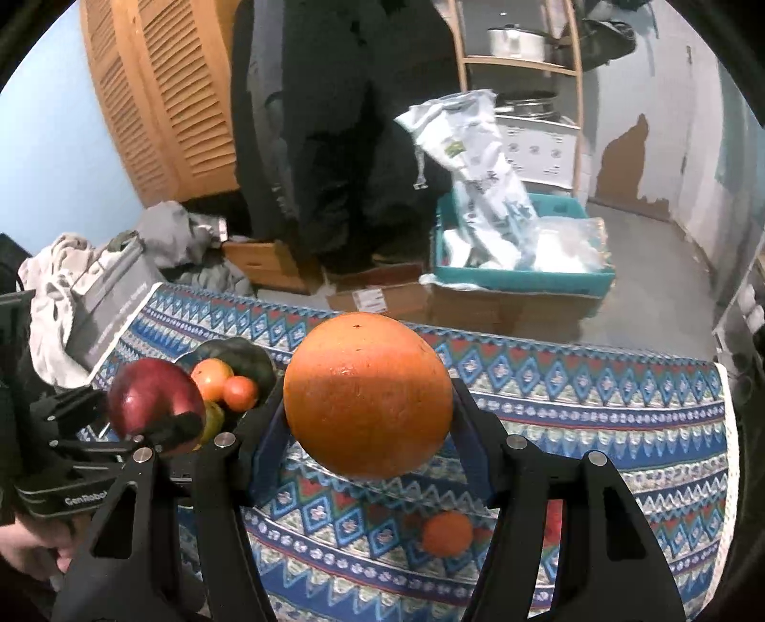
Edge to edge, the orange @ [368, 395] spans 5.9 centimeters.
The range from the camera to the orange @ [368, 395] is 8.7 centimeters.
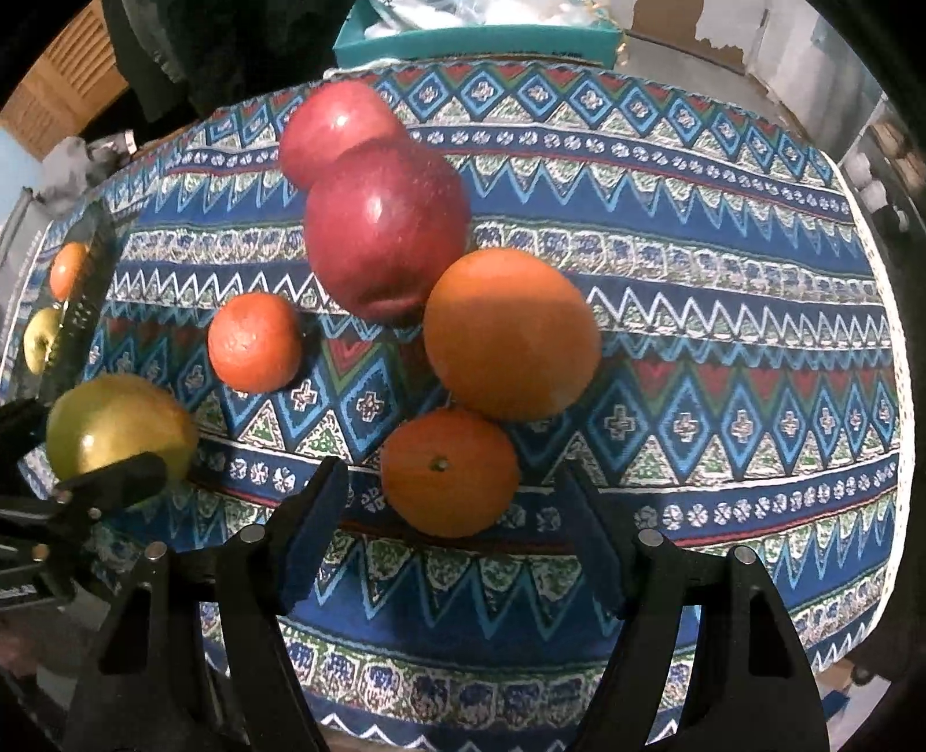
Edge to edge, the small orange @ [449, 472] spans 4.4 centimeters.
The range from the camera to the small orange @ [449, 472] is 10.0 centimeters.
